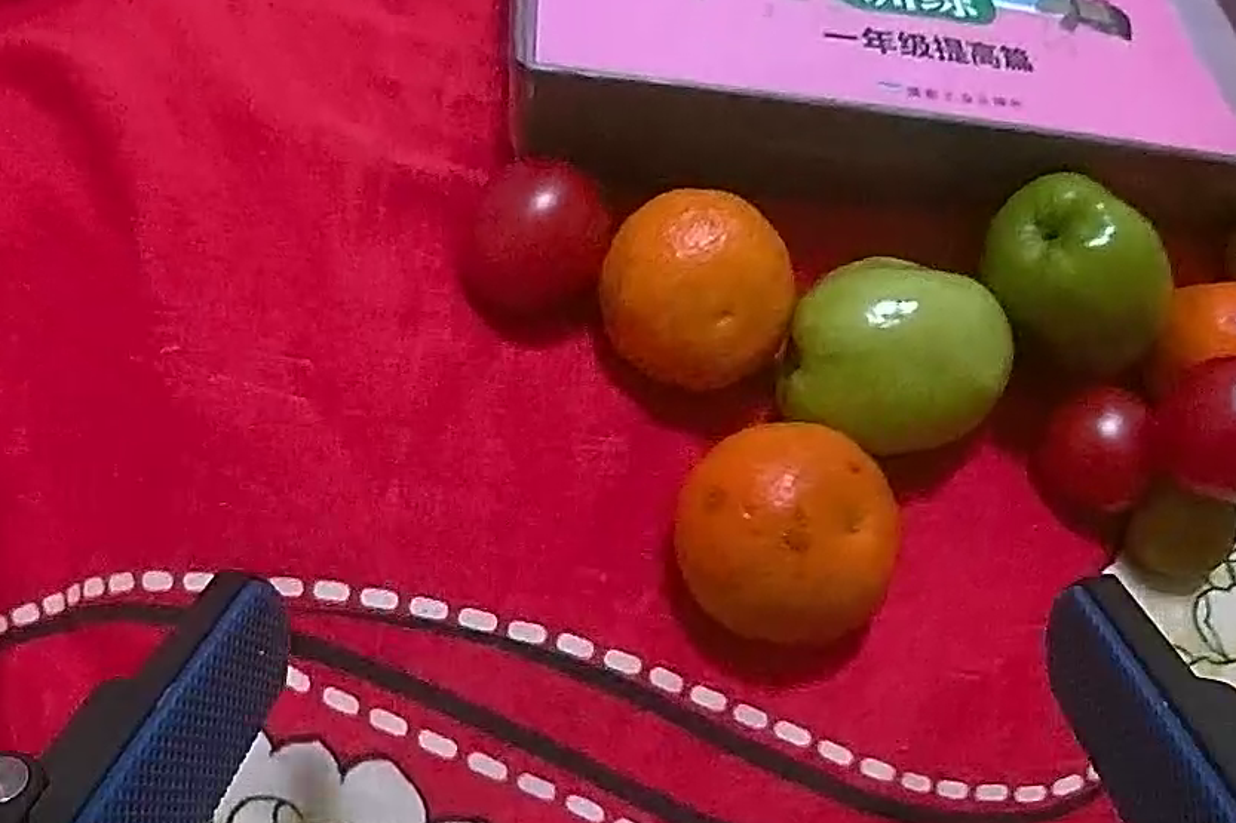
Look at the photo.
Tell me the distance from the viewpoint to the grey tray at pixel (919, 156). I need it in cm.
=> 18.9cm
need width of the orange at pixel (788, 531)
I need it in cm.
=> 4.0cm
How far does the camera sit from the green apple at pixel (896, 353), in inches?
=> 6.6in
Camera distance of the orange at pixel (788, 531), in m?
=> 0.147m
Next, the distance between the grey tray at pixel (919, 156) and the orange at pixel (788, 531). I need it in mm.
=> 88mm
